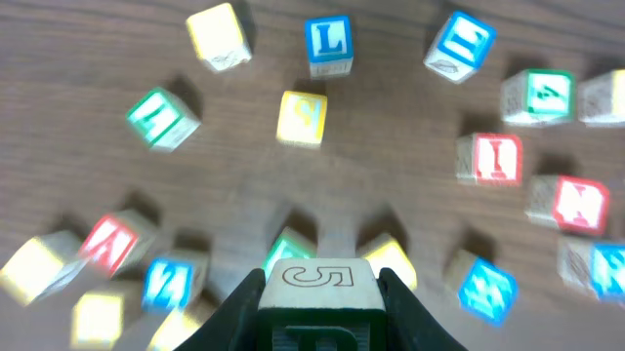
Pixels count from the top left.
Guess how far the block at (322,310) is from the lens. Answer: 7 centimetres
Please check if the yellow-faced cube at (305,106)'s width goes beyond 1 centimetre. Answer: Yep
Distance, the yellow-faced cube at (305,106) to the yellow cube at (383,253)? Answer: 11 centimetres
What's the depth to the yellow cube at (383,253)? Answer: 21 centimetres
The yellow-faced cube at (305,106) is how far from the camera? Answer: 21 centimetres
